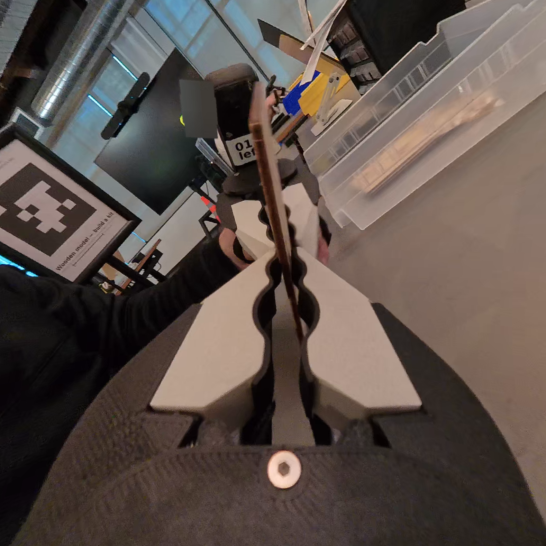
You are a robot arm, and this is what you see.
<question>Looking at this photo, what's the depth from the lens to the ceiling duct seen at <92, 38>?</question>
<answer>The depth is 11.7 ft.</answer>
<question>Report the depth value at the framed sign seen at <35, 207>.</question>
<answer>About 2.1 ft from the camera.</answer>
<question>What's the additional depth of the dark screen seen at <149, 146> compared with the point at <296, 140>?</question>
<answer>Roughly 7.4 ft farther from the camera.</answer>
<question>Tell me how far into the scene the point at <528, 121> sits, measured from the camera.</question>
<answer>Estimated at 1.0 ft.</answer>
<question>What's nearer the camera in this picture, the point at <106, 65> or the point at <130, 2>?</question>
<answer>the point at <130, 2></answer>
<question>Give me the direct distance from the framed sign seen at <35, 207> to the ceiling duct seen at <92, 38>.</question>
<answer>That's roughly 14.2 ft.</answer>
